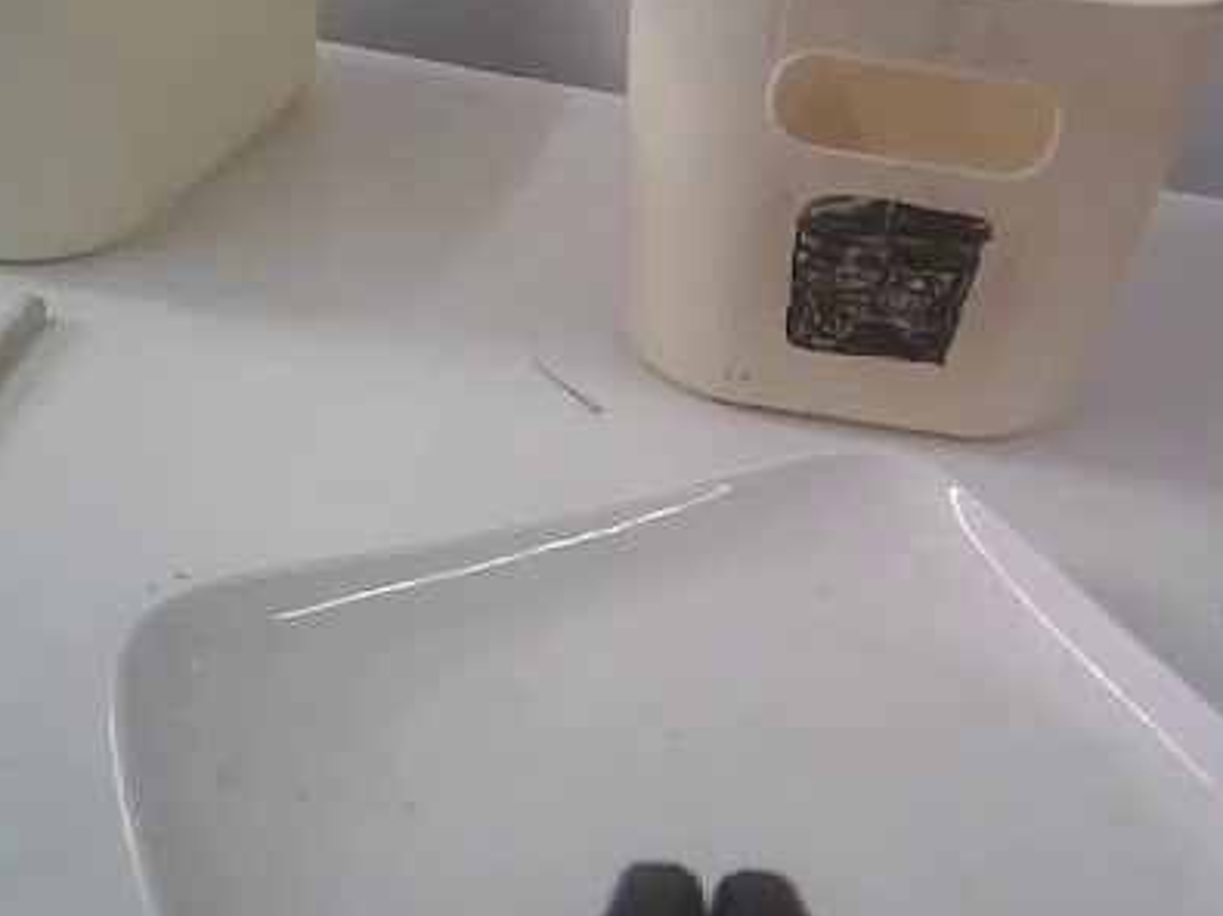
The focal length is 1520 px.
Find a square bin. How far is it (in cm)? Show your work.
Position in the image: (918, 168)
Edges: (630, 162), (1168, 162)
Apparent size = 1168 - 630 = 538 px
Physical size ≈ 14.6 cm
Distance from the camera = focal length × physical size / apparent size = 1520 × 14.6 / 538 = 41.2 cm
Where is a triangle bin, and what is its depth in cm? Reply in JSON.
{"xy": [1, 41], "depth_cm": 43.8}
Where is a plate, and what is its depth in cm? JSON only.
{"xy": [964, 725], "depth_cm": 37.7}
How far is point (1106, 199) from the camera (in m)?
0.396
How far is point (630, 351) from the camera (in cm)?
50.7
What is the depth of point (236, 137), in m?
0.584
